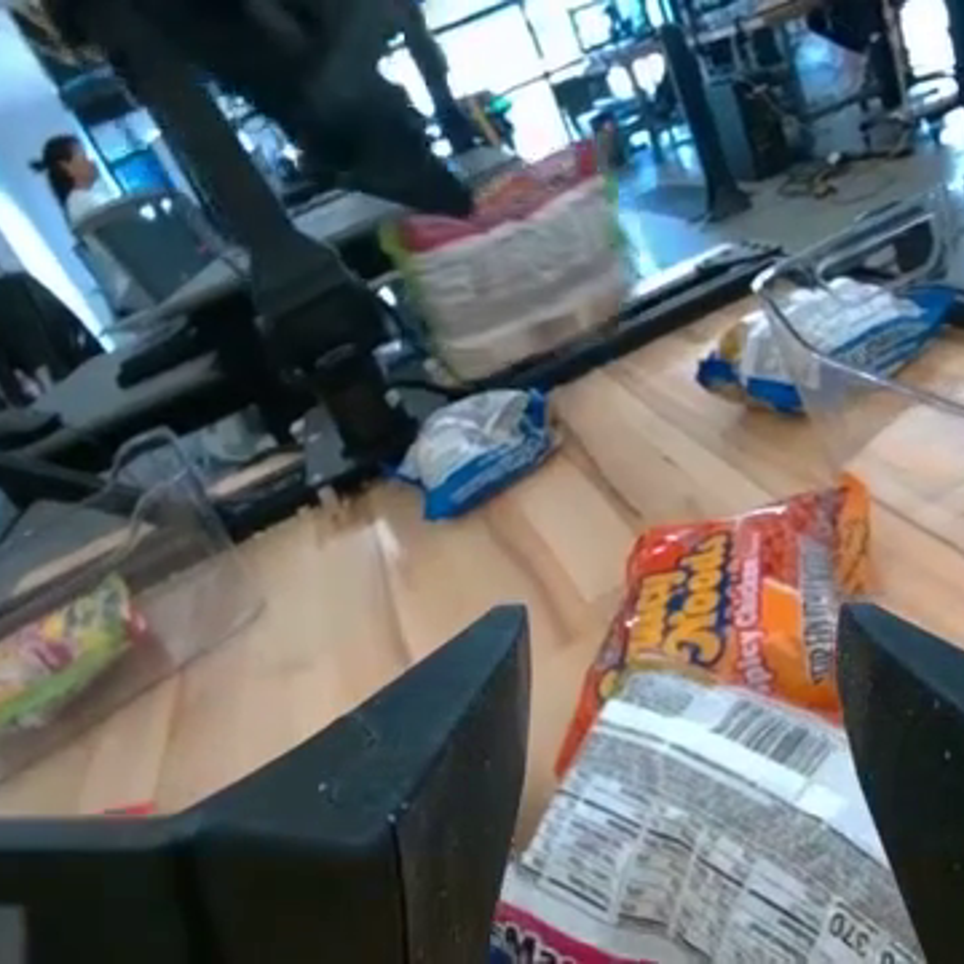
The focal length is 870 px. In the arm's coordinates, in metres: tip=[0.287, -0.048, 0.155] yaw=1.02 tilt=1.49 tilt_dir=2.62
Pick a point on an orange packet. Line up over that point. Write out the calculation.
Orange packet: at (737, 603)
Going straight down, the gripper lands: below the image
Gap right in the image ≈ -0.005 m
Gap up in the image ≈ 0.173 m
Image right, in the arm's axes = (cos(yaw), sin(yaw)) = (cos(1.02), sin(1.02)) = (0.523, 0.852)
Image up, in the arm's axes = (-sin(yaw), cos(yaw)) = (-0.852, 0.523)
Move = gap right × image right + gap up × image up = -0.005 × (0.523, 0.852) + 0.173 × (-0.852, 0.523) = (-0.150, 0.086) m
Goal = tip + move = (0.287, -0.048) + (-0.150, 0.086) = (0.137, 0.038) m
Length of the move = √((-0.150)² + 0.086²) = 0.173 m
Lined up before moving (within 0.02 m)? 0.173 ≥ 0.02, so no
